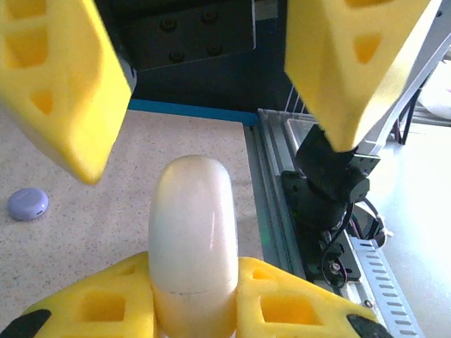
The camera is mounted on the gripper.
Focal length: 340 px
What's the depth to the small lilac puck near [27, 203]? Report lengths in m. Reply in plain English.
In camera coordinates, the small lilac puck near [27, 203] has a depth of 0.433 m.
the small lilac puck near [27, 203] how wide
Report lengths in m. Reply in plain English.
The real width of the small lilac puck near [27, 203] is roughly 0.048 m.
